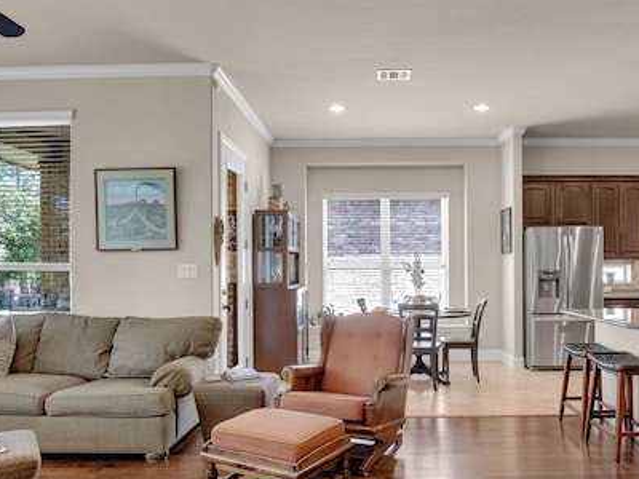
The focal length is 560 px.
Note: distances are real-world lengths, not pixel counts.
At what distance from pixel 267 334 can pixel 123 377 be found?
6.99ft

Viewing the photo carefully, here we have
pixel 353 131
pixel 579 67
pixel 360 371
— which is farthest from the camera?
pixel 353 131

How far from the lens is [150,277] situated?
4842 millimetres

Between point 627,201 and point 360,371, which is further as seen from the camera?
point 627,201

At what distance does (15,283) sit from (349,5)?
3640 millimetres

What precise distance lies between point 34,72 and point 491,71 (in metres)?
3.83

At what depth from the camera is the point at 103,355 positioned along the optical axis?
430 centimetres

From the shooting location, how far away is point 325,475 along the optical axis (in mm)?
3235

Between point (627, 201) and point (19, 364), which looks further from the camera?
point (627, 201)

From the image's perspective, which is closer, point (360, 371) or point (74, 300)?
point (360, 371)

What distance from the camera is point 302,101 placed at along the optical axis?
18.9 ft

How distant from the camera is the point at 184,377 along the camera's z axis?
3852mm

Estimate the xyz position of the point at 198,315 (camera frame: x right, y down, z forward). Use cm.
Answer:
(-98, 63, 476)

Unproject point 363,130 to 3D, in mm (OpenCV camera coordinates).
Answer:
(557, -1331, 6941)

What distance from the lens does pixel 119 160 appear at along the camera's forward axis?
491cm

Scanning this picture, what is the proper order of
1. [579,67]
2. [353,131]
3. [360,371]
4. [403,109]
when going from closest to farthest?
[360,371], [579,67], [403,109], [353,131]

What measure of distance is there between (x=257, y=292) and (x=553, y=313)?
3.51 metres

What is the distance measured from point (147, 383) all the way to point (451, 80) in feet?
11.6

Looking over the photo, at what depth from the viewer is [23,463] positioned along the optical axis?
253cm

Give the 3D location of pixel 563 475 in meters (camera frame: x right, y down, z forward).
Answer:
(1.47, 1.42, 3.20)

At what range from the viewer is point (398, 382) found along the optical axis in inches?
140

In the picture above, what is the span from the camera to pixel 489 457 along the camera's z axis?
3.55 m

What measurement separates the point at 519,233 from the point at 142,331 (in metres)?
4.47
